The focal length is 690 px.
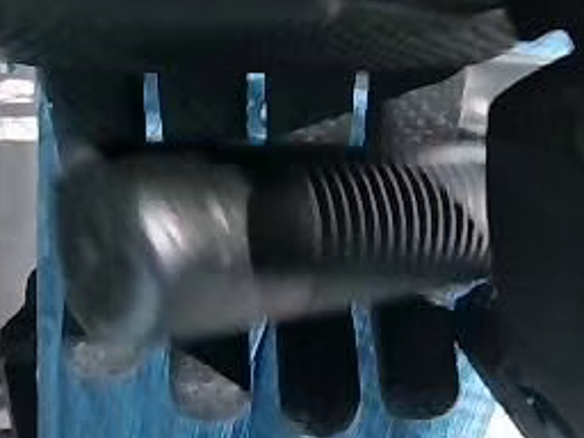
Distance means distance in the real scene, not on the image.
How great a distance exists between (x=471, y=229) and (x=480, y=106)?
1.7 centimetres

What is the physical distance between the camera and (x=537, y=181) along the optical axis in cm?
6.8

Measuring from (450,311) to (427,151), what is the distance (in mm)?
40

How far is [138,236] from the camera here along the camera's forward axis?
0.08 m

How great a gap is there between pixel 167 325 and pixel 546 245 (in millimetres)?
42

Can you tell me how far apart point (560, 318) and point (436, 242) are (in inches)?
0.98

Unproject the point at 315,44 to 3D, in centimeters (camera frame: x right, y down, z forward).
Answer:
(0.3, -2.0, 8.2)

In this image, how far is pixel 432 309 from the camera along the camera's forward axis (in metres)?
0.13

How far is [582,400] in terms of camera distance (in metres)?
0.08

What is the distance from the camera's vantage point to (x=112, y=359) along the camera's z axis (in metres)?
0.09

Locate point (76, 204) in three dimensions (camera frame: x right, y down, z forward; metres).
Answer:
(-0.027, -0.002, 0.084)

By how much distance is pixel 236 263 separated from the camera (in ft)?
0.27

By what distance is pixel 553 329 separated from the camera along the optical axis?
7.4 cm

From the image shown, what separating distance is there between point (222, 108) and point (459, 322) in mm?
57

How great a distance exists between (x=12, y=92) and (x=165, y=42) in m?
0.88

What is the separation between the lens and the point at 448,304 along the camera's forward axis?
0.414 ft

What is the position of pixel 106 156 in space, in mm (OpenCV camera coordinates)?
(-27, -9, 99)

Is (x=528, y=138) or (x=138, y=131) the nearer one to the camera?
(x=528, y=138)

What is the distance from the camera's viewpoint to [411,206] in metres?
0.09
